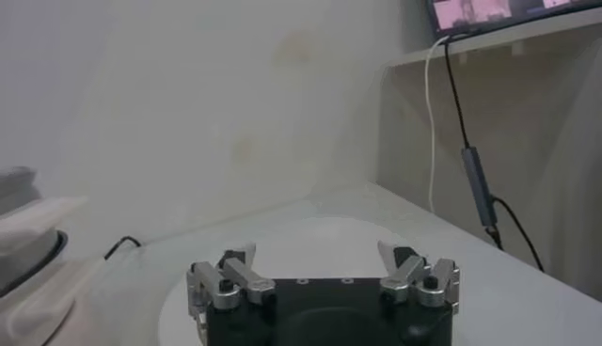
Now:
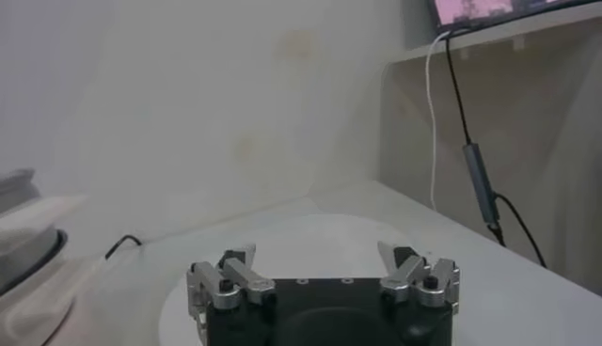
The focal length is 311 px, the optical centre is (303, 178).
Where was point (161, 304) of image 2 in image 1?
[160, 305]
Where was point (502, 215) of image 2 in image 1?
[500, 219]
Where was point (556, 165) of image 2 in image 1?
[554, 168]
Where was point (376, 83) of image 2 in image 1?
[376, 86]
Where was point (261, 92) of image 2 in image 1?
[261, 95]
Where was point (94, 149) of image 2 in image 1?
[94, 151]
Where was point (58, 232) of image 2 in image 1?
[59, 233]
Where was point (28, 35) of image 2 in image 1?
[30, 36]
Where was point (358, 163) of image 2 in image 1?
[358, 165]
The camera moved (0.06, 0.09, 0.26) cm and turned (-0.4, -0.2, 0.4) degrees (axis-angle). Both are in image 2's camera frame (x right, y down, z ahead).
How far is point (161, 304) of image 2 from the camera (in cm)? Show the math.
Match in image 1: (160, 305)
Lens distortion: small
With the camera's turn undone = (160, 305) rotated by (0.4, 0.2, -0.4) degrees = (163, 303)
Shift in x = 163 - 161 = 2 px, too small to triangulate
Depth by eye ≈ 42.7 cm
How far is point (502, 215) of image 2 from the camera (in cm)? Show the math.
Match in image 1: (500, 219)
Lens distortion: small
With the camera's turn undone = (500, 219) rotated by (0.4, 0.2, -0.4) degrees = (502, 216)
Shift in y = 216 - 215 = 1 px, too small to triangulate
Depth by eye ≈ 88.4 cm
